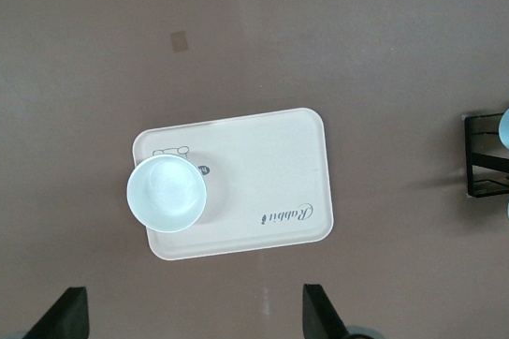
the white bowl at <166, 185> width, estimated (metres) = 0.119
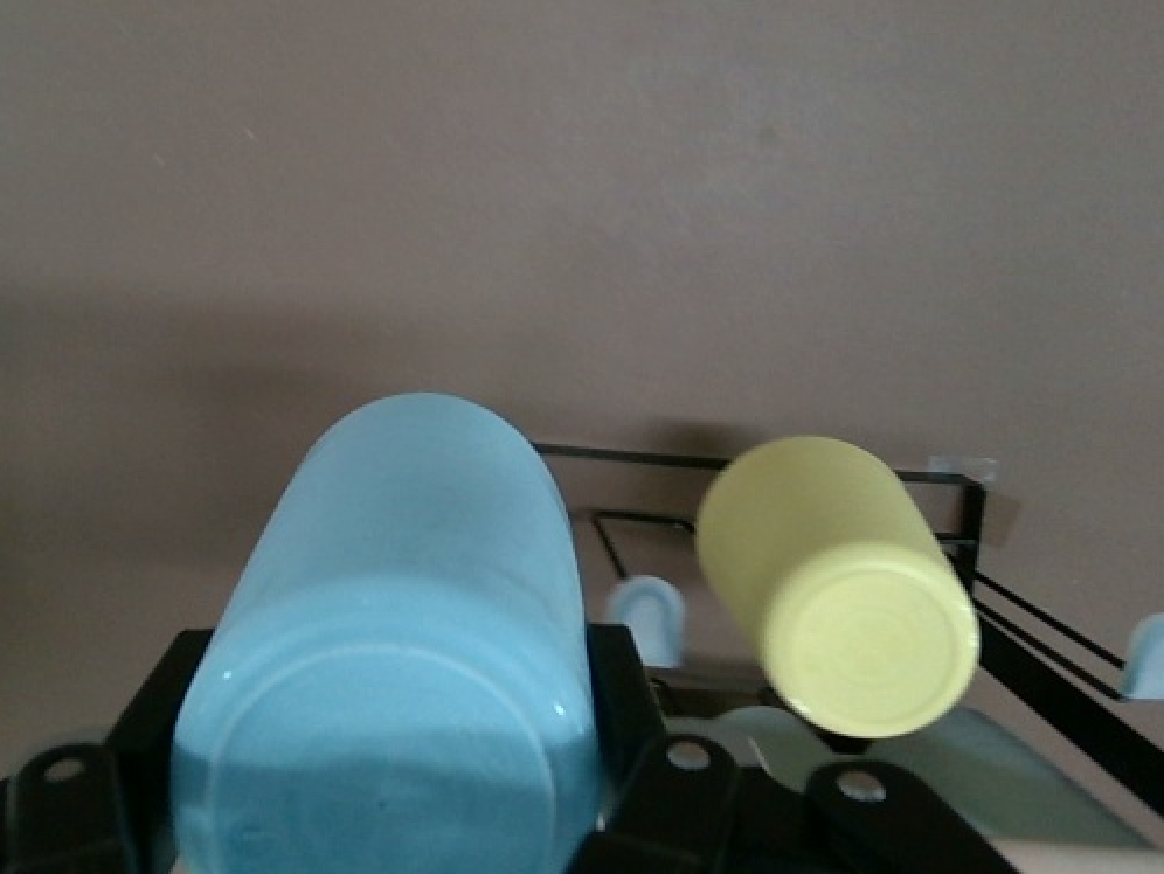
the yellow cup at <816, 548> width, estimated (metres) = 0.059
